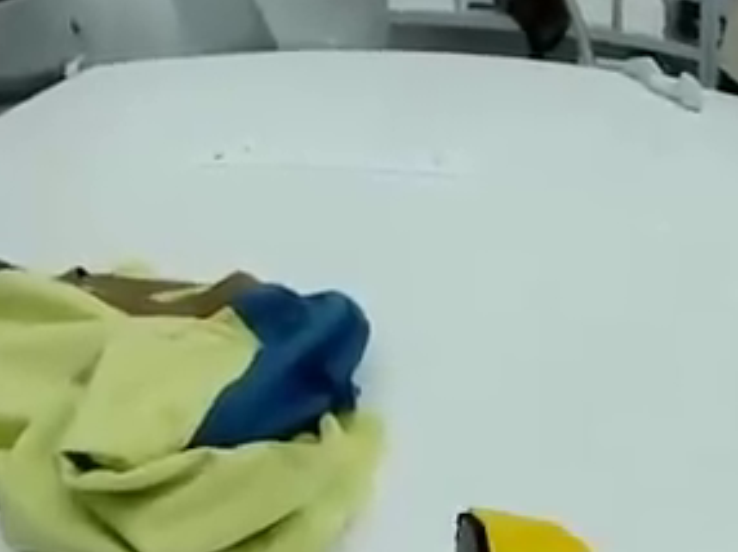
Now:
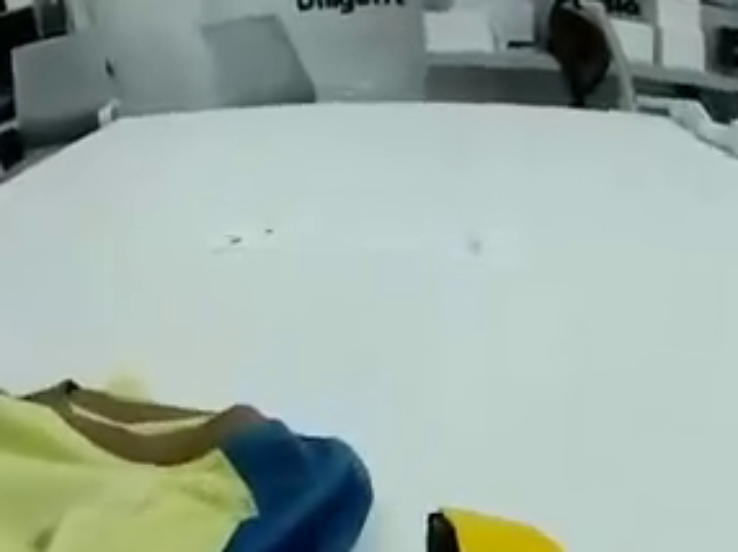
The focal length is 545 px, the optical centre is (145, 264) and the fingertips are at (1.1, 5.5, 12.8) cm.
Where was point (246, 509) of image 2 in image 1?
[259, 345]
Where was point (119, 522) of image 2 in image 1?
[155, 349]
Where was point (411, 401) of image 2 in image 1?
[392, 273]
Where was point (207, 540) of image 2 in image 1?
[232, 362]
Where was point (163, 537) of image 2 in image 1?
[194, 361]
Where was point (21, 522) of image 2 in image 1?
[57, 369]
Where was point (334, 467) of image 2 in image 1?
[332, 311]
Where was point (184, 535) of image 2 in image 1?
[211, 359]
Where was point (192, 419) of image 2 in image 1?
[197, 287]
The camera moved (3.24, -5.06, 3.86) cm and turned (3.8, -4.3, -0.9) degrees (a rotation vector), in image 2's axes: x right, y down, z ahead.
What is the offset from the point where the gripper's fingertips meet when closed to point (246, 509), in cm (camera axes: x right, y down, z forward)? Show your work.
Same point in image 1: (259, 345)
Lens distortion: too large to triangulate
Depth ≈ 22.0 cm
Right of the camera ≈ 4.4 cm
Down from the camera ≈ 10.8 cm
Offset = (right, down, depth) - fingertips = (4.4, 10.8, 22.0) - (1.1, 5.5, 12.8) = (3.3, 5.3, 9.2) cm
Between the fingers? no
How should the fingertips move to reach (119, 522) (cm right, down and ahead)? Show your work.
Same point in image 1: (155, 349)
Lens distortion: too large to triangulate
Depth ≈ 20.3 cm
Right of the camera ≈ -1.0 cm
Down from the camera ≈ 10.5 cm
Offset = (right, down, depth) - fingertips = (-1.0, 10.5, 20.3) - (1.1, 5.5, 12.8) = (-2.1, 5.0, 7.5) cm
Between the fingers? no
